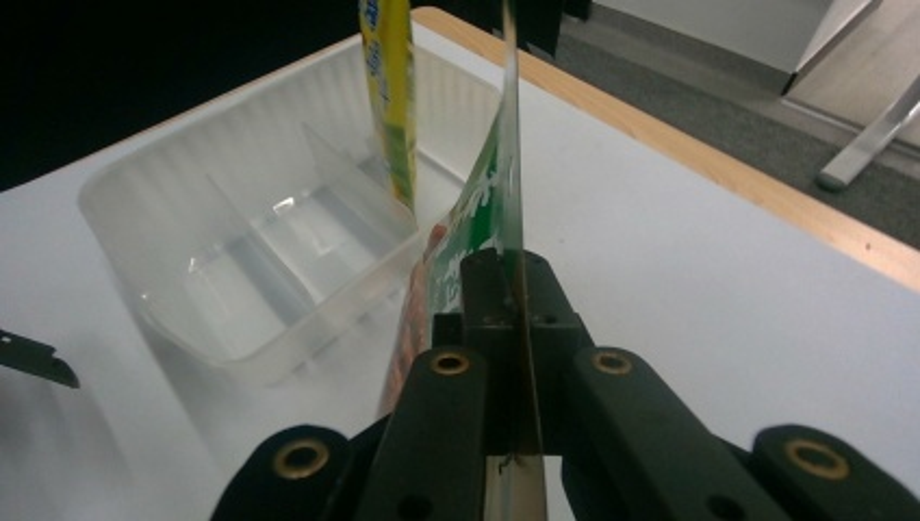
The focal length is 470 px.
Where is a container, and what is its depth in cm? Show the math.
Position in the image: (259, 239)
Endpoints: (242, 90), (378, 297)
Size in the image = √((378 − 242)² + (297 − 90)²) = 248 px
True size ≈ 16.7 cm
Depth = focal length × true size / size in the image = 470 × 16.7 / 248 = 31.6 cm
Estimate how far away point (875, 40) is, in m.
1.623
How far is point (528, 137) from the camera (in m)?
0.412
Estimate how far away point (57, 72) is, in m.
1.027
